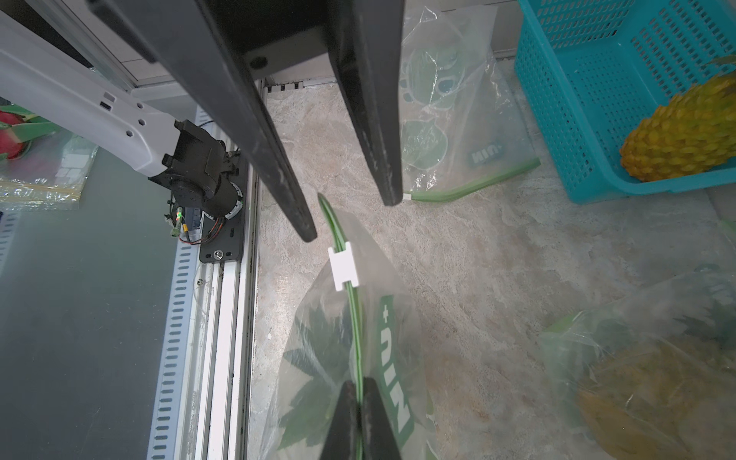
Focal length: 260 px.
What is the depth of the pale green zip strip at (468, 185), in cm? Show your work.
True size ≈ 19.5 cm
Edge pixels: (414, 200), (527, 170)
Size in pixels = √((527 - 414)² + (200 - 170)²) = 117 px
Depth = focal length · true size / size in pixels = 260 · 19.5 / 117 = 43.3 cm
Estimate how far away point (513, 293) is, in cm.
37.8
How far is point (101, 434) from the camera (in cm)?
37.9
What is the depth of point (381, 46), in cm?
7.5
